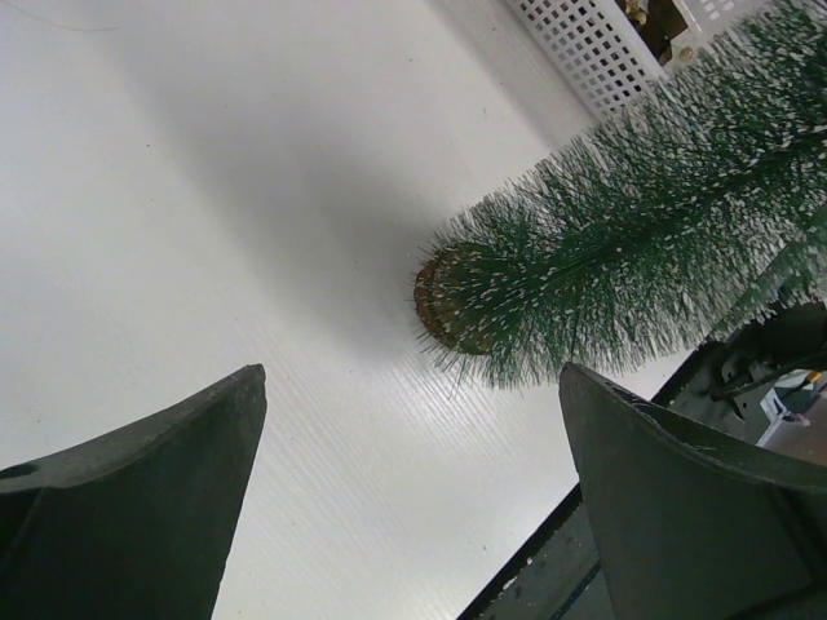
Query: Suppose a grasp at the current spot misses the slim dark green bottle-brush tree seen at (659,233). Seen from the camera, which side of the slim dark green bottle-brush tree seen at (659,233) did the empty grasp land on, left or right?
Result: left
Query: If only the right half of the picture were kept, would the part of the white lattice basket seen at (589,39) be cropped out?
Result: no
